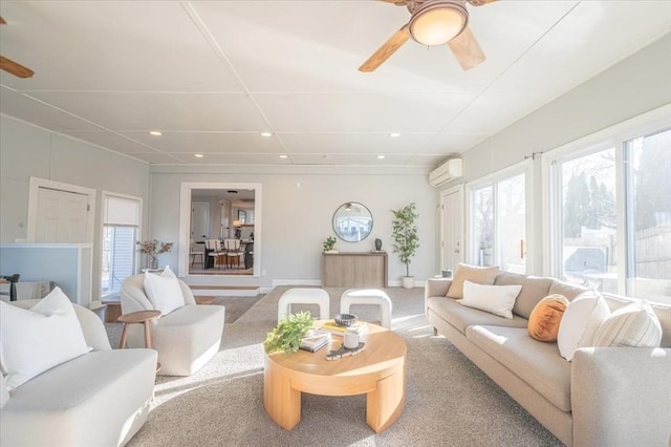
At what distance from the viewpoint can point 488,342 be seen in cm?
232

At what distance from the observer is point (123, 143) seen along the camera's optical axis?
16.6 ft

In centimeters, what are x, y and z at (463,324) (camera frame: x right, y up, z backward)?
(117, -92, -278)

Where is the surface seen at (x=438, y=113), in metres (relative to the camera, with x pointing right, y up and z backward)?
(1.26, 1.34, -3.73)

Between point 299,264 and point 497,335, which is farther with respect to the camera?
point 299,264

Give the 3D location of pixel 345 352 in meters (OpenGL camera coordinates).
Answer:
(0.07, -0.89, -2.11)

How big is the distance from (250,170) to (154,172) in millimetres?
2056

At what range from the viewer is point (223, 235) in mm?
11461

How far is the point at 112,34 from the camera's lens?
7.36 ft

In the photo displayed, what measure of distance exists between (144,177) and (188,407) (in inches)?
222

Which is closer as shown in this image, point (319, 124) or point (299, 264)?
point (319, 124)

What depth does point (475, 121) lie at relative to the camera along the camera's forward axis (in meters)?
3.97

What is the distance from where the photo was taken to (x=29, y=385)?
1.52m

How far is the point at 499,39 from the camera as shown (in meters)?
2.28

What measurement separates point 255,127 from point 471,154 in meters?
3.53

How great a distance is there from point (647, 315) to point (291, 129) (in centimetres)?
399

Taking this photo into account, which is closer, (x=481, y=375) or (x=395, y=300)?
(x=481, y=375)

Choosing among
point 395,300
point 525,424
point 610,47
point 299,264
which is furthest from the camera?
point 299,264

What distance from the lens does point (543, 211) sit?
3.44 m

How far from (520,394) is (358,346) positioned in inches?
42.1

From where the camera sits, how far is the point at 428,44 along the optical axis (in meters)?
1.78

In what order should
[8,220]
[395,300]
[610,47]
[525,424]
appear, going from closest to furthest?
[525,424] → [610,47] → [8,220] → [395,300]

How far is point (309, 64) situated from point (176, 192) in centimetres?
520
